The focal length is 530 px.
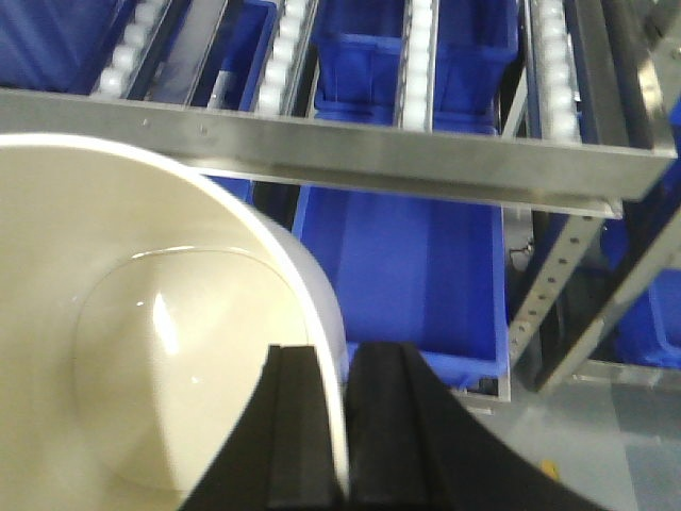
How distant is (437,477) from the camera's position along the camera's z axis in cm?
7.2

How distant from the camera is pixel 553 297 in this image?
2.755 feet

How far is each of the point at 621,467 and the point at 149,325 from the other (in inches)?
45.43

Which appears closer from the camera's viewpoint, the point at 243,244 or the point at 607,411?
the point at 243,244

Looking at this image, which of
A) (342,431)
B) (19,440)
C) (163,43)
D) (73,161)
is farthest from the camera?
(163,43)

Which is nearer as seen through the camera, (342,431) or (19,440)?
(342,431)

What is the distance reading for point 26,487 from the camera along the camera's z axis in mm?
148

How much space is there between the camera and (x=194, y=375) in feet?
0.566

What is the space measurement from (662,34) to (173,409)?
0.584 m

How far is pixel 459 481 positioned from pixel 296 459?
0.079 ft

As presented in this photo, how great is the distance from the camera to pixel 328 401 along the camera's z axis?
0.303 feet

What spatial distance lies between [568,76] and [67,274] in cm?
53.5

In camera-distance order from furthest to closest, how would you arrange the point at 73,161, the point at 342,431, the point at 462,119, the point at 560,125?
1. the point at 462,119
2. the point at 560,125
3. the point at 73,161
4. the point at 342,431

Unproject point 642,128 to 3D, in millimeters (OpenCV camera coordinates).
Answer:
(269, -97, 473)

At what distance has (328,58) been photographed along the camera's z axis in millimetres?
936

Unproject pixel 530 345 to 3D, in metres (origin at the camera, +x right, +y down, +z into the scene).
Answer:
(0.428, 0.243, 1.189)

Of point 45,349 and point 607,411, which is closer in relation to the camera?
point 45,349

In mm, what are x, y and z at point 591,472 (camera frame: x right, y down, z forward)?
(495, 462, 1045)

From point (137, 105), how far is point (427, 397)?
0.449m

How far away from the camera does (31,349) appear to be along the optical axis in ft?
0.520

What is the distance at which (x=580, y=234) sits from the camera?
68.9 cm

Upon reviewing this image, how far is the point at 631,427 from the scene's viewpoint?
3.575ft
